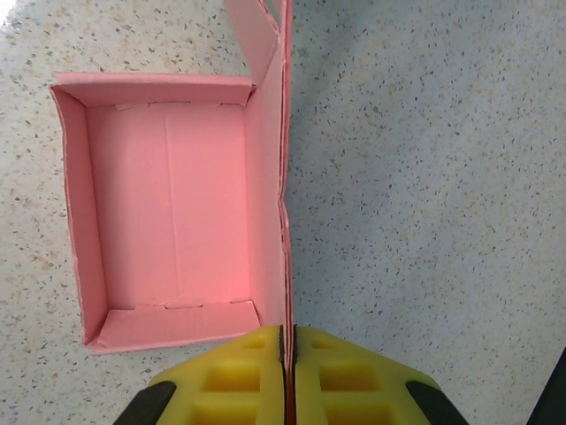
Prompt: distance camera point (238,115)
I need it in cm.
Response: Roughly 22.6 cm.

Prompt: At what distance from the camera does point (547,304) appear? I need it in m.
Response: Roughly 0.369 m.

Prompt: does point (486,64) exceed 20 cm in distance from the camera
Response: Yep.

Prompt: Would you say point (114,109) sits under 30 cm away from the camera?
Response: Yep.

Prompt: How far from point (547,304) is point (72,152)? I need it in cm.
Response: Roughly 45.8 cm.

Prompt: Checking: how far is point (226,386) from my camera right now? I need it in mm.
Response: Roughly 71 mm.

